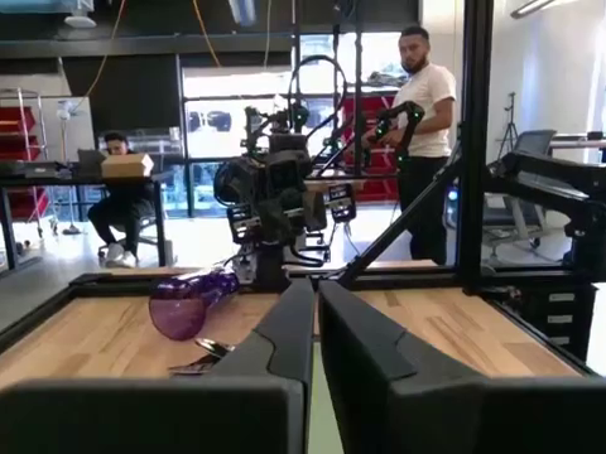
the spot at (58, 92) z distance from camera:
12.8 feet
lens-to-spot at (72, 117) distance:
12.8 feet
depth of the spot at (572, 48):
12.6 feet
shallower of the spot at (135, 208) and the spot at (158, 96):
the spot at (135, 208)
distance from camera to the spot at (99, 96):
12.8 feet
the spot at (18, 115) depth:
12.5 feet
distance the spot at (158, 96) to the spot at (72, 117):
2.9 feet
